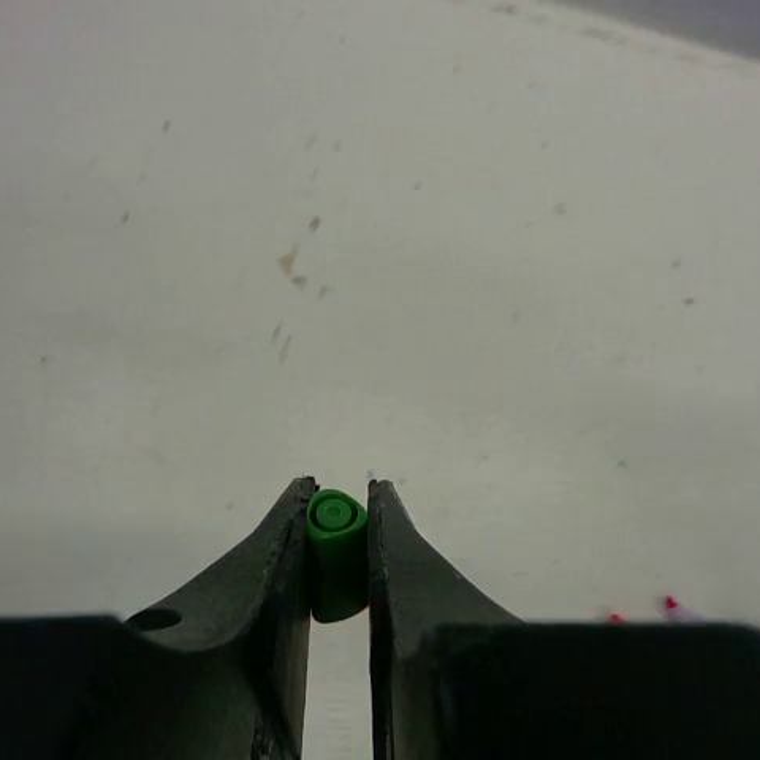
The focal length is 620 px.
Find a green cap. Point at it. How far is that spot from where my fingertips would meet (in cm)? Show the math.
Where the fingertips would meet: pixel (352, 486), depth ≈ 14.8 cm
Green cap: pixel (336, 518), depth ≈ 11.7 cm
Ahead = object depth - fingertip depth = 11.7 - 14.8 = -3.1 cm
Right of the fingertips ≈ -0.1 cm
Down from the fingertips ≈ 0.1 cm
Distance = √(ahead² + right² + down²) = √((-3.1)² + (-0.1)² + 0.1²) = 3.1 cm
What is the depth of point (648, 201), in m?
0.42
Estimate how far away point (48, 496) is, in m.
0.31
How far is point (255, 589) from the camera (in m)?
0.08
